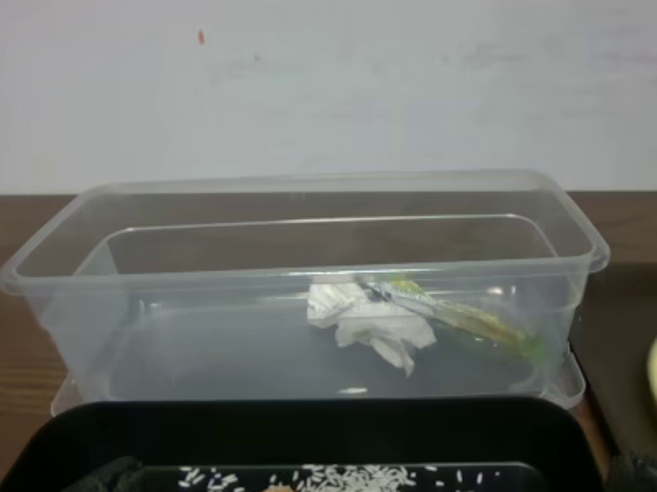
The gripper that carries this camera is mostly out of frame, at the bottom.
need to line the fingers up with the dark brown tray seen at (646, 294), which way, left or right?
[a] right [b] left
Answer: [a]
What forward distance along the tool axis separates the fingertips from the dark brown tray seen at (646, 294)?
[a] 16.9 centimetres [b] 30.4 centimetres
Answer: [b]
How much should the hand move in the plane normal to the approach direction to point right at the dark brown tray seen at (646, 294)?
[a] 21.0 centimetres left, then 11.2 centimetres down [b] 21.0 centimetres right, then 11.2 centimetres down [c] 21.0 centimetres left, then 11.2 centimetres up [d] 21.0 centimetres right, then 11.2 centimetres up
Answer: [b]
